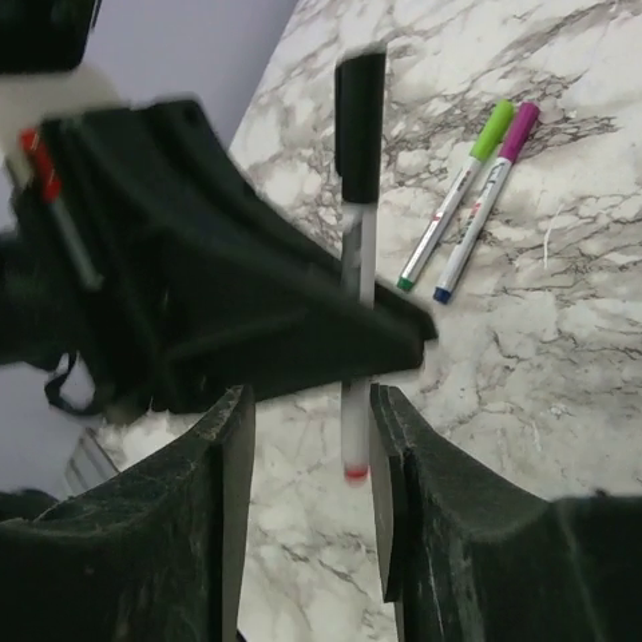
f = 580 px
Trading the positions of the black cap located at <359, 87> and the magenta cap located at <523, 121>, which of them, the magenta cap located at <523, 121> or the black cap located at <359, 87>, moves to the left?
The magenta cap

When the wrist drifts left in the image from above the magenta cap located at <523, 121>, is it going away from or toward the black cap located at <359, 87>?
Toward

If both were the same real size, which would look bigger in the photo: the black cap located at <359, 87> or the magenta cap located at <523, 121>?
The black cap

